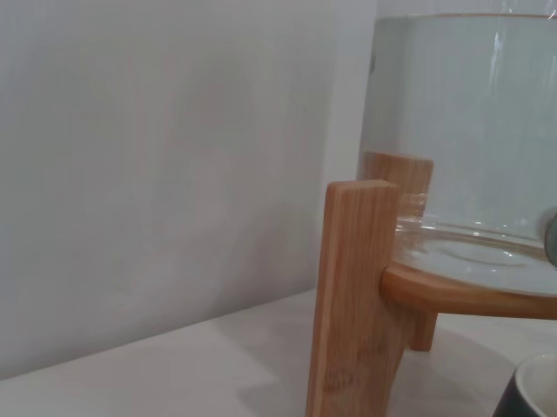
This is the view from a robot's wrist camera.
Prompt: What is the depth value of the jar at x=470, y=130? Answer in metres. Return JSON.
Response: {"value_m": 0.24}

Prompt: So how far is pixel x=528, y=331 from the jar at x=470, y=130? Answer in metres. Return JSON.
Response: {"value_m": 0.27}

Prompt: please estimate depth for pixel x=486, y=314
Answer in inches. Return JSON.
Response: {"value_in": 9}

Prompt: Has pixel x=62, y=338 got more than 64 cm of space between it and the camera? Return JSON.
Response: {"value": false}

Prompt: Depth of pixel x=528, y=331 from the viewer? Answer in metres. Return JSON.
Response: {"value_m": 0.44}

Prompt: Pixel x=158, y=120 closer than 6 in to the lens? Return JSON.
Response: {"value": false}

